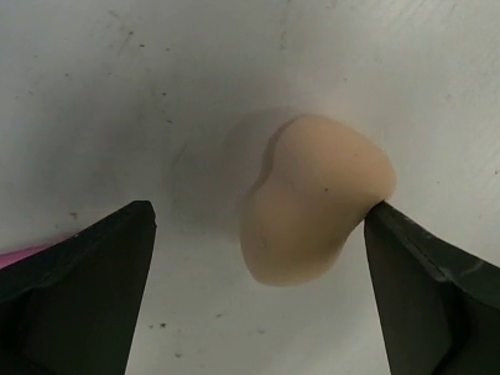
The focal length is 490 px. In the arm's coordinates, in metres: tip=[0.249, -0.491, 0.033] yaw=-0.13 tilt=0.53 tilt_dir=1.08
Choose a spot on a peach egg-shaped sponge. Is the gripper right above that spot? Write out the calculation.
Peach egg-shaped sponge: pixel (324, 177)
Spot straight below the gripper: (255, 211)
Gap right in the picture ≈ 0.016 m
Gap up in the picture ≈ 0.018 m
Picture right, in the arm's axes = (cos(yaw), sin(yaw)) = (cos(-0.13), sin(-0.13)) = (0.992, -0.130)
Picture up, in the arm's axes = (-sin(yaw), cos(yaw)) = (0.130, 0.992)
Move = gap right × picture right + gap up × picture up = 0.016 × (0.992, -0.130) + 0.018 × (0.130, 0.992) = (0.018, 0.016) m
Goal = tip + move = (0.249, -0.491) + (0.018, 0.016) = (0.267, -0.475) m
Distance to move = √(0.018² + 0.016²) = 0.024 m
Lined up (within 0.02 m)? 0.024 ≥ 0.02, so no
